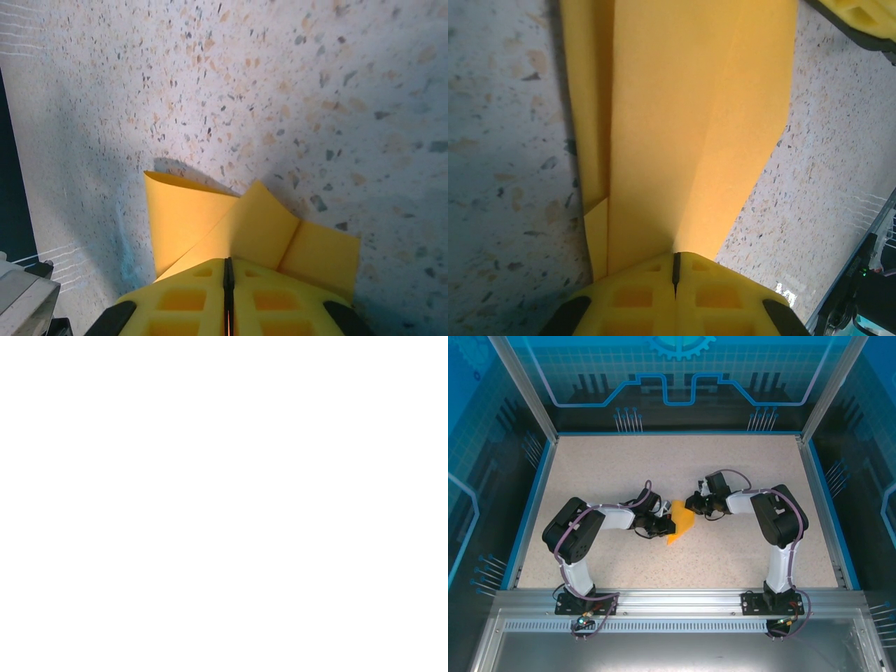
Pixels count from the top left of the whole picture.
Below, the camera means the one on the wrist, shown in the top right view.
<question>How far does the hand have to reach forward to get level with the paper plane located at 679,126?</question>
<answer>8 mm</answer>
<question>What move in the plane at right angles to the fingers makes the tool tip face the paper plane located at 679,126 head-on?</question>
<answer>right: 1 mm and up: 48 mm</answer>
